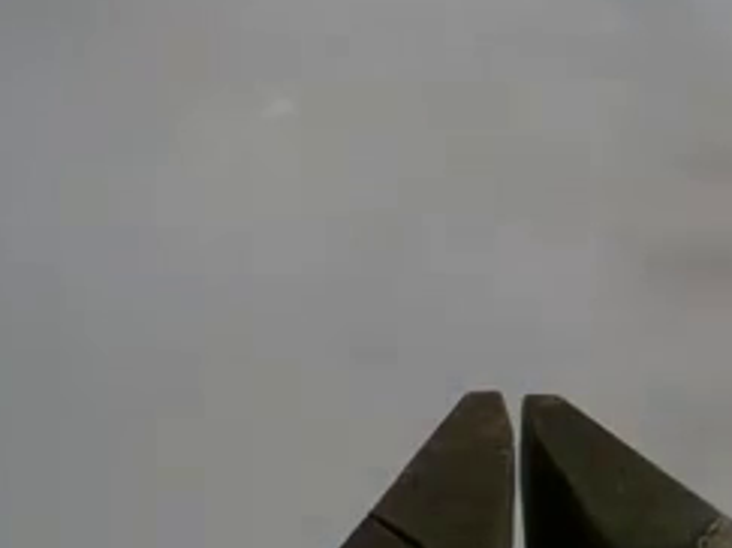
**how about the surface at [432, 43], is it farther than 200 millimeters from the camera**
yes

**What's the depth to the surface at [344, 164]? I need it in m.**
approximately 0.384 meters

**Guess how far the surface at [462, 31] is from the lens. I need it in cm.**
approximately 46.2 centimeters

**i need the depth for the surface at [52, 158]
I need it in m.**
approximately 0.363 meters

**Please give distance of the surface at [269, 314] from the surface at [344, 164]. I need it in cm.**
approximately 8.3 centimeters

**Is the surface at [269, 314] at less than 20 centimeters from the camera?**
no

